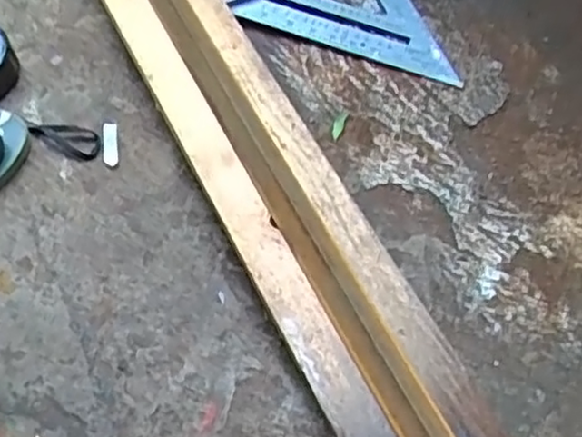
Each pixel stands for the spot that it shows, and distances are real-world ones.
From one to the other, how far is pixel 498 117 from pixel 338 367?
29.6 centimetres

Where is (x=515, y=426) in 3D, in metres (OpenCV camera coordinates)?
(0.166, 0.154, 0.504)

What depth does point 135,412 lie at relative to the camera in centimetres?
52.3

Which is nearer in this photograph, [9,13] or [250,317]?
[250,317]

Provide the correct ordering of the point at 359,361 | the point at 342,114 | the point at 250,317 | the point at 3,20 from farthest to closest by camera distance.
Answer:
the point at 3,20, the point at 342,114, the point at 250,317, the point at 359,361

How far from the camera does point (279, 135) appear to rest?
59.8 cm

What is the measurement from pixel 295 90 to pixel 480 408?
342 millimetres

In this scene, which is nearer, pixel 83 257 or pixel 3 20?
pixel 83 257

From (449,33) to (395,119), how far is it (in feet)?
0.375

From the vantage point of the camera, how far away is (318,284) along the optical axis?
1.700ft

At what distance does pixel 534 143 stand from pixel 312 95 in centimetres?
20.8

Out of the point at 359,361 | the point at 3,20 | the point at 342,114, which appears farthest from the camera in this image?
the point at 3,20

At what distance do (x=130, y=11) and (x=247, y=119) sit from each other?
178 mm

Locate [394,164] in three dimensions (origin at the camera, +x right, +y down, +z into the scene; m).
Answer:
(0.092, -0.048, 0.618)

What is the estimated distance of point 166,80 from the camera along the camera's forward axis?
2.040 feet

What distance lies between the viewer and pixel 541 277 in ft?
1.844

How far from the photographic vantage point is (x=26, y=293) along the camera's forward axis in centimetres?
57.7

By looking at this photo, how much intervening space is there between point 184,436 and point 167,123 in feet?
0.893

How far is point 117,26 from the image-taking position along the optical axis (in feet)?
2.211

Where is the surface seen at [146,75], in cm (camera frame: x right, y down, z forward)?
(-13.0, -12.8, 63.1)

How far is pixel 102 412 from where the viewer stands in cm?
52.5

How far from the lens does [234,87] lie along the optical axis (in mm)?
620

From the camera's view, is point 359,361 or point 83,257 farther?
point 83,257
